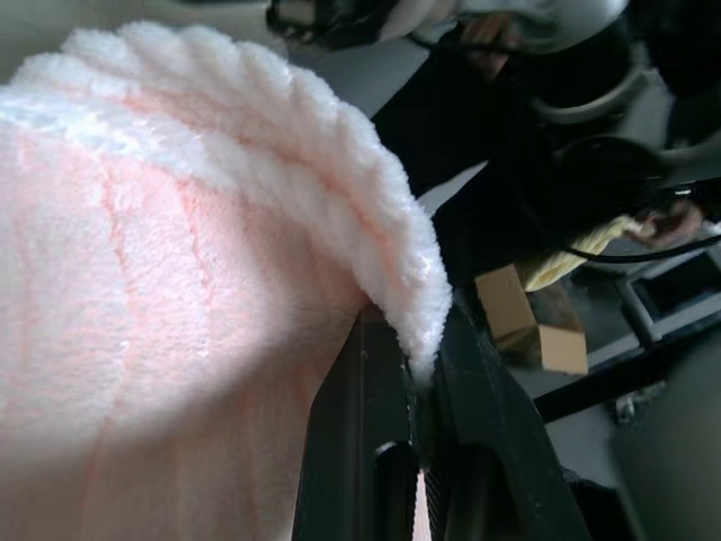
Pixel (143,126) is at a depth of 0.082m.
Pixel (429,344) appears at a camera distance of 0.070m.
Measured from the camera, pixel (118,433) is 0.083m away.
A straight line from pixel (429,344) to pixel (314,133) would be 0.038m long.
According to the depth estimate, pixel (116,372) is 0.082m from the camera.
